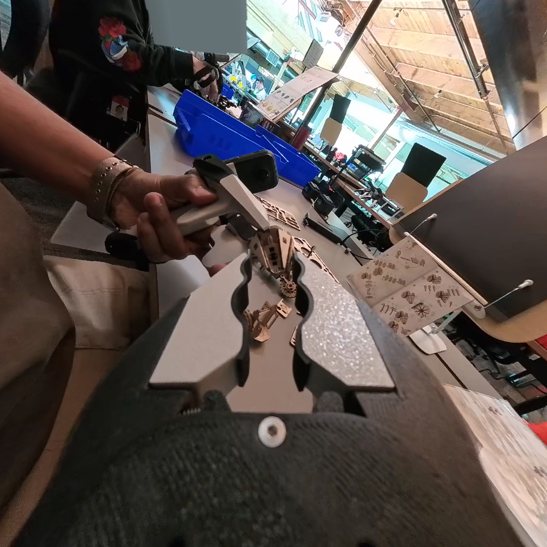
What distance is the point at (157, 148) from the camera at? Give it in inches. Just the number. 20.4
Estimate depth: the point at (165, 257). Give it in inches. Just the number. 8.8
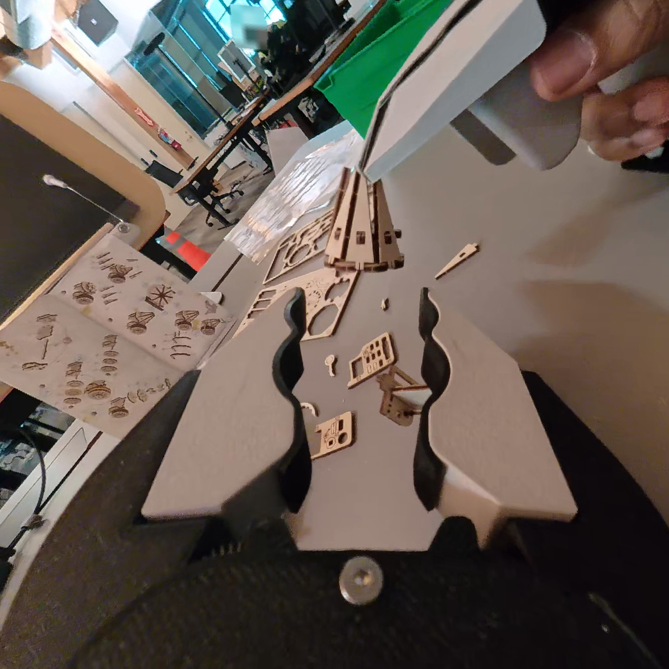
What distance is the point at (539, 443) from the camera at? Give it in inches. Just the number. 2.8
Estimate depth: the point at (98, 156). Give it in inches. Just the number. 18.1
